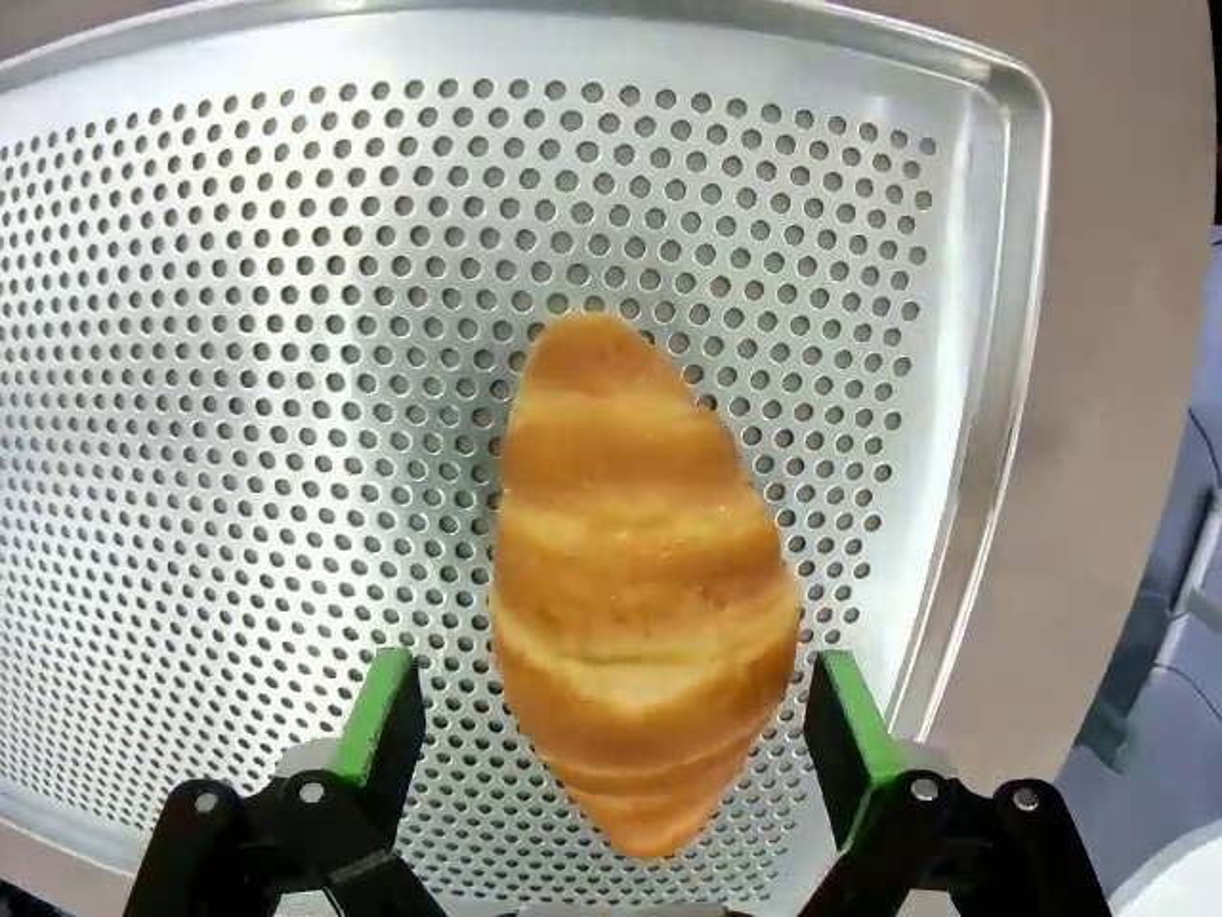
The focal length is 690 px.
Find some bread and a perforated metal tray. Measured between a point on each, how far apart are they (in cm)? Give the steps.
Bread: at (646, 600), depth ~ 12.7 cm
Perforated metal tray: at (298, 228), depth ~ 14.5 cm
Gap across the image ~ 11.5 cm
Depth gap = 14.5 - 12.7 = 1.8 cm
Total distance = sqrt(gap across the image**2 + depth gap**2) = sqrt(11.5**2 + 1.8**2) = 11.6 cm
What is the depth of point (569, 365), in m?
0.132
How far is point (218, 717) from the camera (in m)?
0.188
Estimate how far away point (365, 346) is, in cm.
15.5
